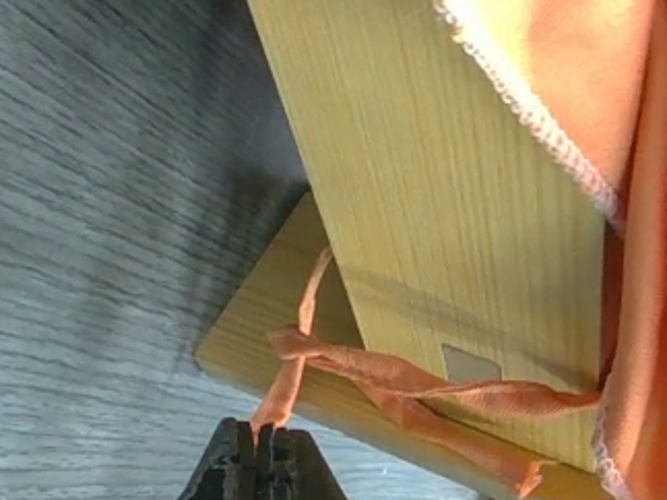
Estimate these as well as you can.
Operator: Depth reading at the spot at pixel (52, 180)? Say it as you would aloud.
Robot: One hundred sixty-four millimetres
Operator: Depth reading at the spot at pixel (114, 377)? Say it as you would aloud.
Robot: One hundred ninety-eight millimetres
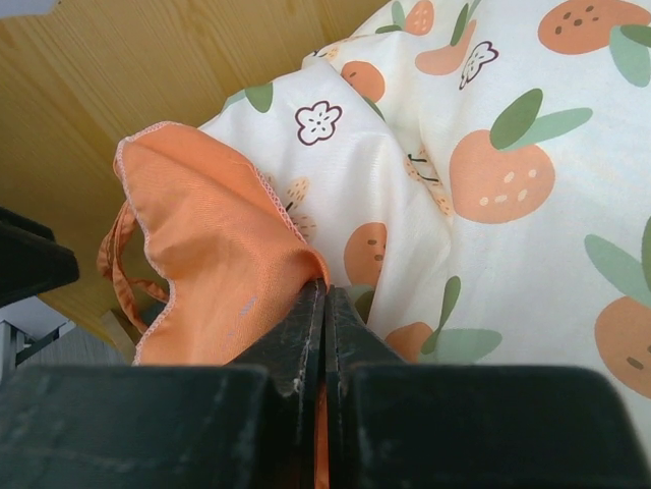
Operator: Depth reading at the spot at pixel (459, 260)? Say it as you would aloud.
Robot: One hundred forty-eight millimetres
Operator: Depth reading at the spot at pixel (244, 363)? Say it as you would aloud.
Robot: Eighty-three millimetres
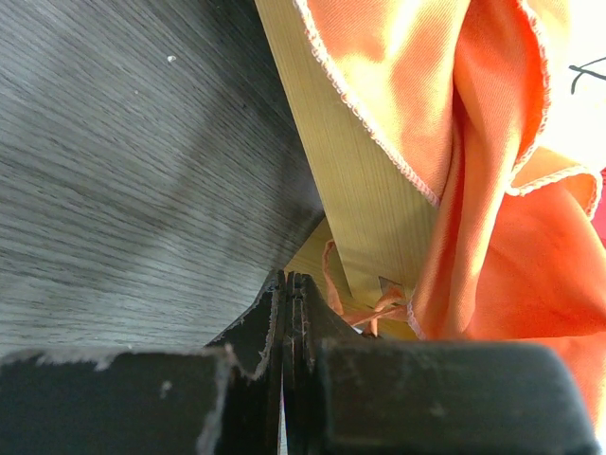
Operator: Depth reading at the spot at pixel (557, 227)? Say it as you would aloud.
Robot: One hundred twenty-two millimetres
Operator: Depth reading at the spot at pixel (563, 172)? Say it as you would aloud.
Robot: One hundred nineteen millimetres
